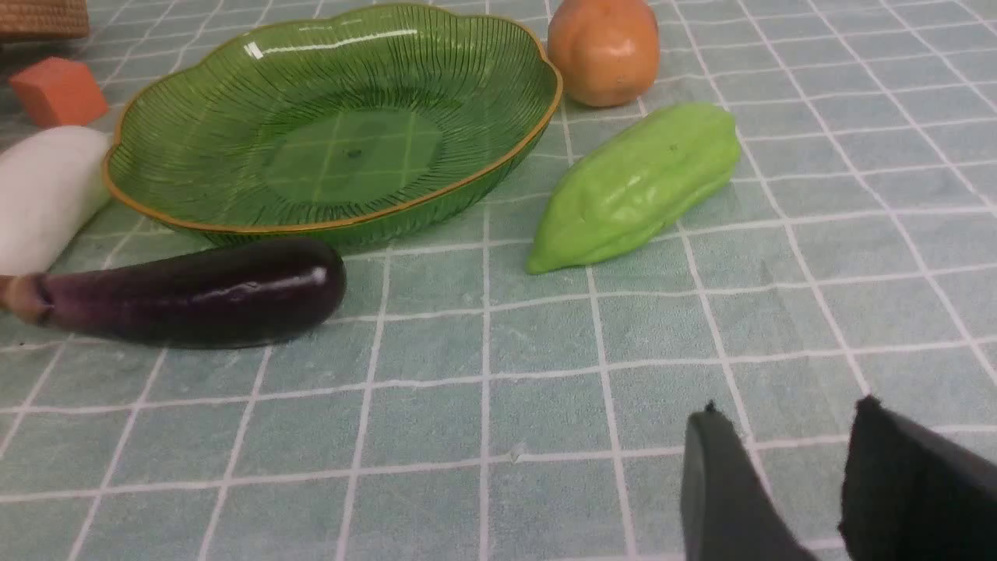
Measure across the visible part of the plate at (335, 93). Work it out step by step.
True span ~ 23.8 cm
Edges: (108, 175), (561, 92)
Apparent span = sqrt((561 - 108)**2 + (175 - 92)**2) = 461 px
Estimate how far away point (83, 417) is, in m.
0.292
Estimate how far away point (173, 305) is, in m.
0.295
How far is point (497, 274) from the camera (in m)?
0.332
